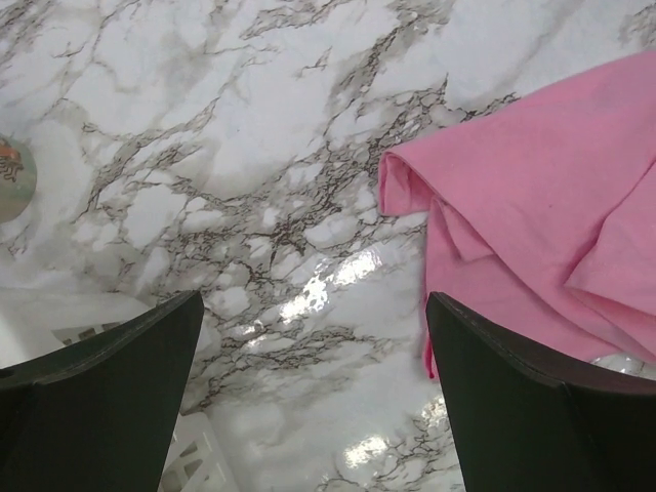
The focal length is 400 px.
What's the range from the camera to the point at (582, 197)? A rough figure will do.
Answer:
25 cm
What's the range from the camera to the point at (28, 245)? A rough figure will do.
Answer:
33 cm
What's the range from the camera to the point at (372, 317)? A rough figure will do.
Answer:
29 cm
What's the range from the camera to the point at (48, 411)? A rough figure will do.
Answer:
7 cm
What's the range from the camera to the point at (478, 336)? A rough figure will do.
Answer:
10 cm
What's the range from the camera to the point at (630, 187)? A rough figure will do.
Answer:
25 cm
